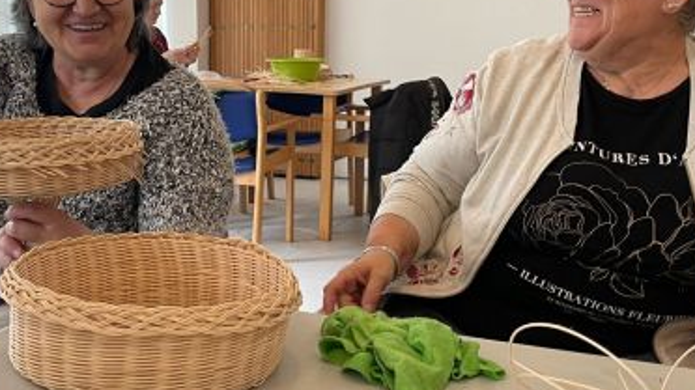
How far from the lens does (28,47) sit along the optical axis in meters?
1.65

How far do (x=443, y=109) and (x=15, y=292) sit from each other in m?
2.46

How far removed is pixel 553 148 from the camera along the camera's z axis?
149 cm

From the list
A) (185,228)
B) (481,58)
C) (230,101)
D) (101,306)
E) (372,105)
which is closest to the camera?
(101,306)

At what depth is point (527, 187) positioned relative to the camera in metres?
1.48

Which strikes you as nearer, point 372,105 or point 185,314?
point 185,314

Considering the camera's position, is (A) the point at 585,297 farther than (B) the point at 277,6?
No

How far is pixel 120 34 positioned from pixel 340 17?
14.4 feet

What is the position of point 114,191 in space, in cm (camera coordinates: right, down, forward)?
(-39, -1, 153)

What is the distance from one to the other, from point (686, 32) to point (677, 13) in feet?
0.17

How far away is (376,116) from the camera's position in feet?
11.2

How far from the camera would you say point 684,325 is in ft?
4.80

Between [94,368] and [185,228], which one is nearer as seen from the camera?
[94,368]

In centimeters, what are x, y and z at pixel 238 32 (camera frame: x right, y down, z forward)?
(-71, -106, 594)

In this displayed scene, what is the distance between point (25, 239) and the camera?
1236mm

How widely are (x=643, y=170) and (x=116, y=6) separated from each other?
2.95 ft

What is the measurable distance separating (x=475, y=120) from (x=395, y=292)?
32 centimetres

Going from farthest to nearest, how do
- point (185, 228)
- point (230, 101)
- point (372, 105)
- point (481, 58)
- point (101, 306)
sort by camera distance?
point (481, 58) → point (230, 101) → point (372, 105) → point (185, 228) → point (101, 306)

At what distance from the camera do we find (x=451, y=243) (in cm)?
161

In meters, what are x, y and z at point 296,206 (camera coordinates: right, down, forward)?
(-0.29, 0.06, 5.14)

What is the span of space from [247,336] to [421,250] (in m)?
0.79

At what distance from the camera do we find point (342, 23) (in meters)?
5.85

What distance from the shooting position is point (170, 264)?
1.09 meters
